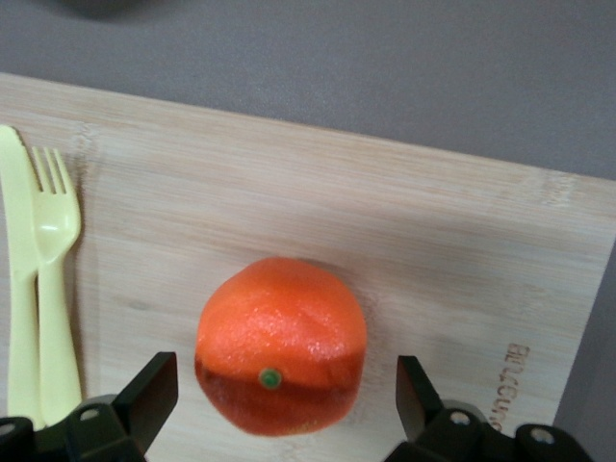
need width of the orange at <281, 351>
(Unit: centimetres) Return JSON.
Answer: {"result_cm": 6.8}
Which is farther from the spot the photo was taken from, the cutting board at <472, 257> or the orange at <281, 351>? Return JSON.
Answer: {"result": "cutting board"}
